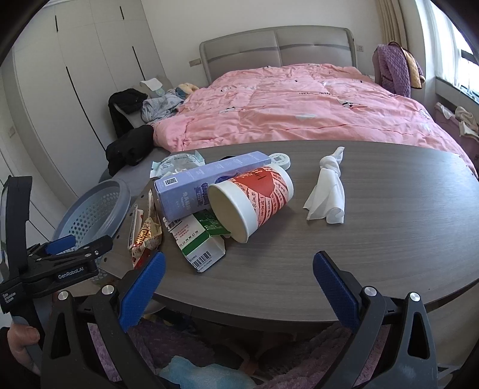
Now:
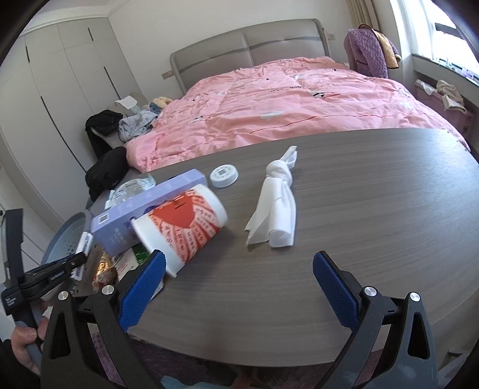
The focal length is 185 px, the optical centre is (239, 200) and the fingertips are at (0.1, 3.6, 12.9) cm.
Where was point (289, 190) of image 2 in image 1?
[339, 180]
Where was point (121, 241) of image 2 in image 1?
[185, 206]
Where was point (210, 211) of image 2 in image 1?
[284, 187]
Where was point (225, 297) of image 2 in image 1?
[289, 262]
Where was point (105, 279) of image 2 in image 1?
[149, 246]
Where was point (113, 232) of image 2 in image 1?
[181, 196]
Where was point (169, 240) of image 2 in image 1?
[254, 205]
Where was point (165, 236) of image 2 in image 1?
[251, 201]
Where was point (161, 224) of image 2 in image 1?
[247, 190]
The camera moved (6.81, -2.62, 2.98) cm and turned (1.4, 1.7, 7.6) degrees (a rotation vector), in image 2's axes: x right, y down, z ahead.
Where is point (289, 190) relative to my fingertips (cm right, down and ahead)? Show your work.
In image 1: (339, 180)
Lens distortion: too large to triangulate
Estimated depth ~ 18.9 cm
Right of the camera = (x - centre x) * depth / focal length = (289 - 239) * 18.9 / 185 = 5.1 cm
Down from the camera = (y - centre y) * depth / focal length = (190 - 200) * 18.9 / 185 = -1.0 cm
From the fingertips = (right, down, depth) - fingertips = (5.1, -1.0, 18.9) - (0.1, 3.6, 12.9) = (5.0, -4.6, 6.0) cm
If I closed now, would that point be between the fingertips? no
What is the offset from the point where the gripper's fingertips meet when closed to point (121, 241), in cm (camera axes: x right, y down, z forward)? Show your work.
In image 1: (185, 206)
Lens distortion: too large to triangulate
Estimated depth ~ 17.5 cm
Right of the camera ~ -13.6 cm
Down from the camera ~ 4.7 cm
From the fingertips = (right, down, depth) - fingertips = (-13.6, 4.7, 17.5) - (0.1, 3.6, 12.9) = (-13.7, 1.1, 4.6) cm
If I closed now, would that point be between the fingertips? no
